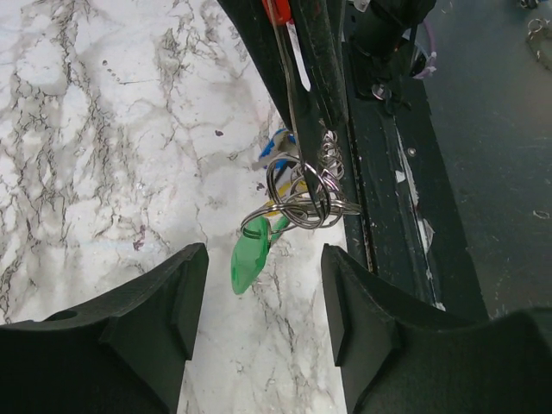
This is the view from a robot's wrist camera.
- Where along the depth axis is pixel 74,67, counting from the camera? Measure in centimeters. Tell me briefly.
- Approximately 37.3 cm.
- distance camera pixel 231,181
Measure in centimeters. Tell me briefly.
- Estimated at 36.1 cm.
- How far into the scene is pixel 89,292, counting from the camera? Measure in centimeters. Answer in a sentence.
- It's roughly 28.4 cm from the lens.
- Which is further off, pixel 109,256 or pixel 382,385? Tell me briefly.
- Farther: pixel 109,256
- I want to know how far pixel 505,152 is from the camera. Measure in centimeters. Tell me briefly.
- Roughly 48.6 cm.
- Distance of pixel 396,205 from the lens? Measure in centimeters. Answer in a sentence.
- It's roughly 40.1 cm from the lens.
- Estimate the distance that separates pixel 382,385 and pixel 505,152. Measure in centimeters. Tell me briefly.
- Estimated: 53.3 cm.
